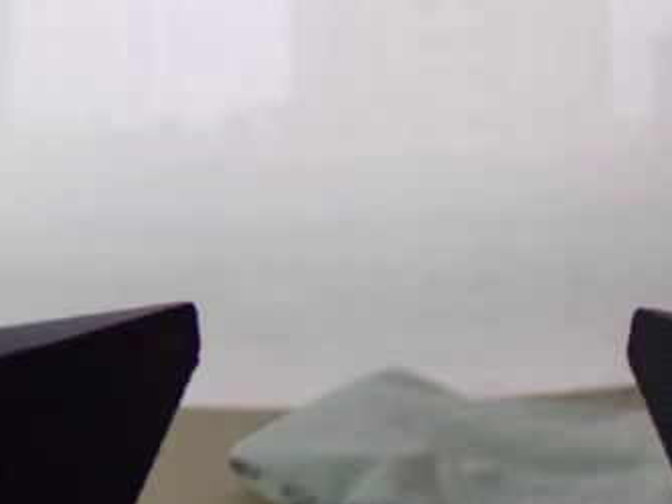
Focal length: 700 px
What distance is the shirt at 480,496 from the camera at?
36.0 centimeters
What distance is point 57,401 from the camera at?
7.5 centimeters
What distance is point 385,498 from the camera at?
35.2 centimeters
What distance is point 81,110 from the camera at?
58.1 centimeters
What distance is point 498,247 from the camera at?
59.9 centimeters
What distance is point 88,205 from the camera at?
59.3 centimeters
